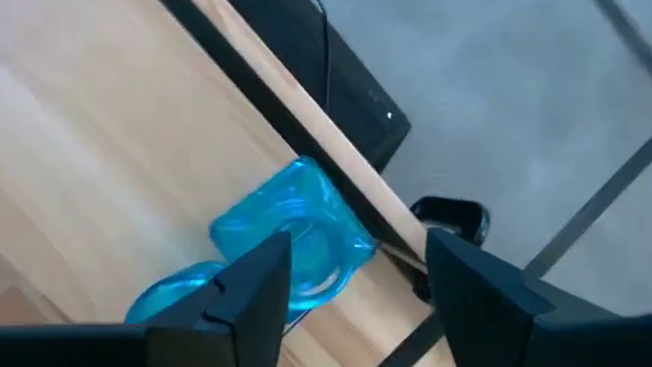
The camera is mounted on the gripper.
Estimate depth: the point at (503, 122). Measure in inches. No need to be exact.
It's about 51 in away.

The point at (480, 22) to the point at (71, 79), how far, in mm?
They're about 1324 mm apart.

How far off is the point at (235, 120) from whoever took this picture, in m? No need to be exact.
0.28 m from the camera.

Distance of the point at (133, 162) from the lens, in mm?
Roughly 269 mm from the viewpoint.

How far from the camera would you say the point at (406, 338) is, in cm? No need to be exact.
Around 35 cm.

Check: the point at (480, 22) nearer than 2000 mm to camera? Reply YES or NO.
YES

